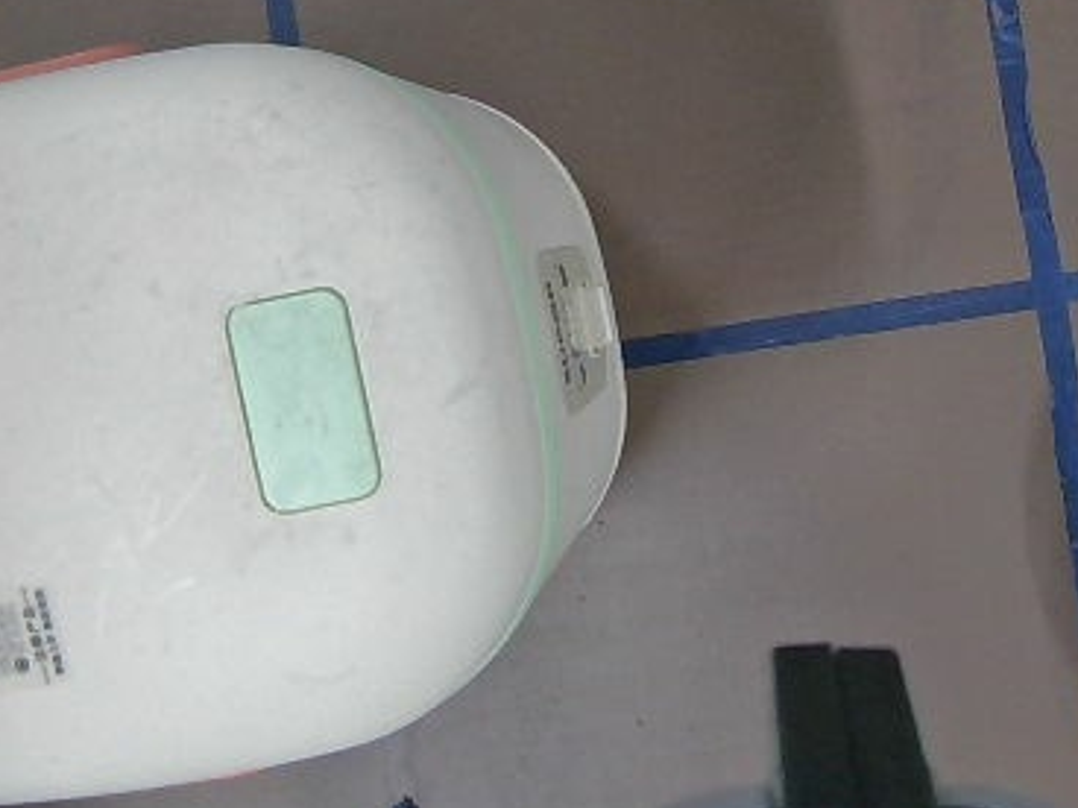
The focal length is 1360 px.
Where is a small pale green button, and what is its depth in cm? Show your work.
Pixel: (294, 341)
Edges: (283, 298), (324, 504)
Size in pixels = sqrt((324 - 283)^2 + (504 - 298)^2) = 210 px
Actual size: about 4.4 cm
Depth = focal length * actual size / size in pixels = 1360 * 4.4 / 210 = 28.5 cm
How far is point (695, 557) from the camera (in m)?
0.471
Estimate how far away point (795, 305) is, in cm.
46.4
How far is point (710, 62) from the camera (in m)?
0.463
